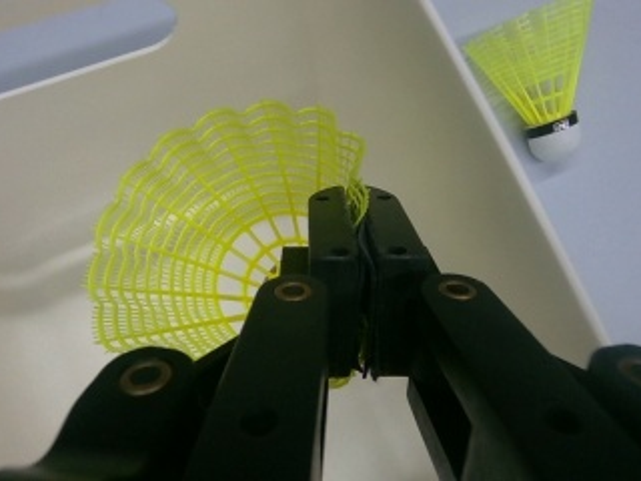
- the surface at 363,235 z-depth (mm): 101
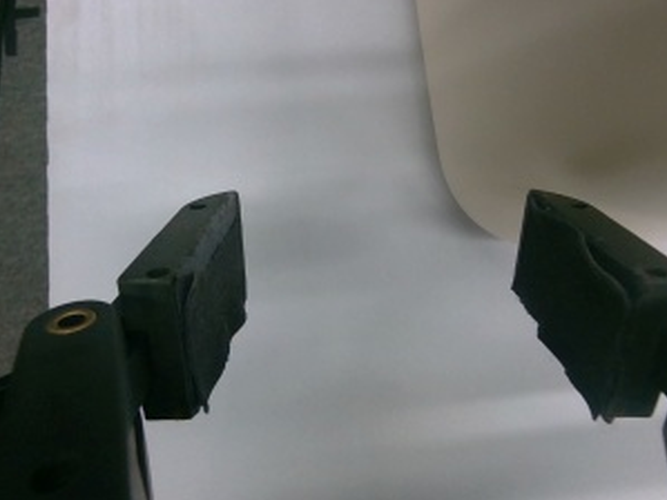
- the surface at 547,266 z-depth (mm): 97
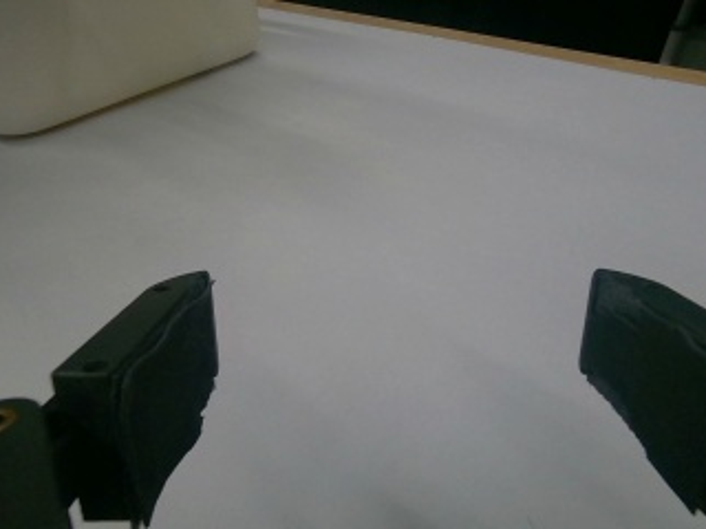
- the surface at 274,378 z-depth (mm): 168
